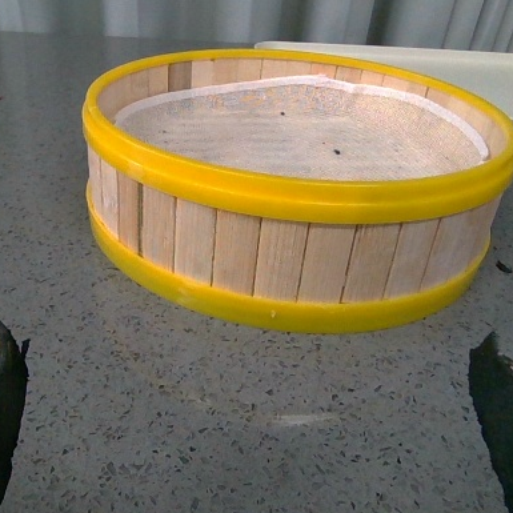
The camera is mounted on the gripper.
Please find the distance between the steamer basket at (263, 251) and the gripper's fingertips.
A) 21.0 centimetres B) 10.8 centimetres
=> B
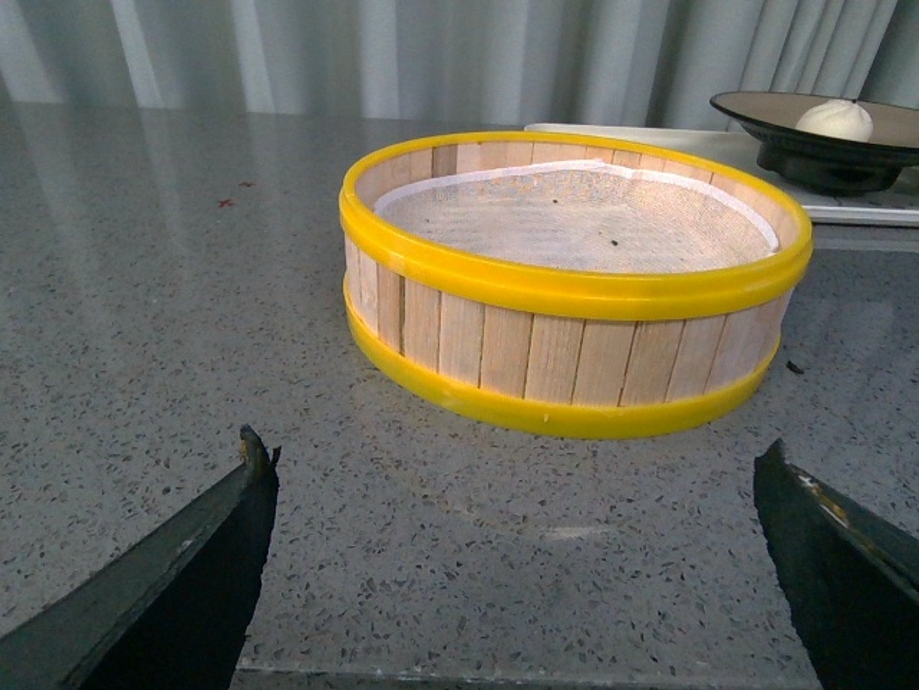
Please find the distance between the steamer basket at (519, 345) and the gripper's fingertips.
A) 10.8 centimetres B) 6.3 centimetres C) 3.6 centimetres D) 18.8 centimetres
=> A
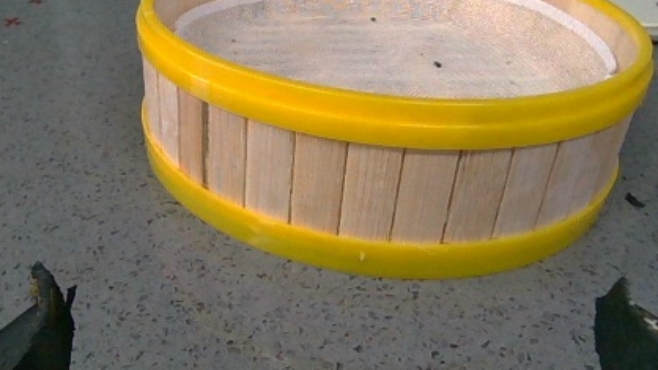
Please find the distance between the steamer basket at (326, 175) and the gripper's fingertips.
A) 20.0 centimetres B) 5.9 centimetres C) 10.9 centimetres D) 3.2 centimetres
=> C
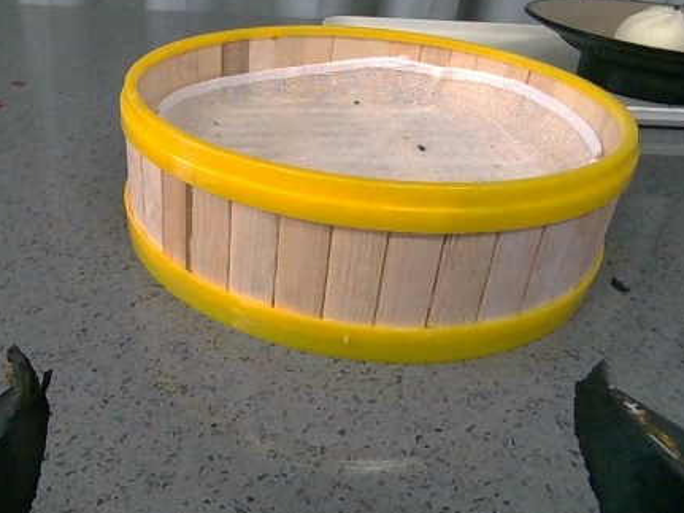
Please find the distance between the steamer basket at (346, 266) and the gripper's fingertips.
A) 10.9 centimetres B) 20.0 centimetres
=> A
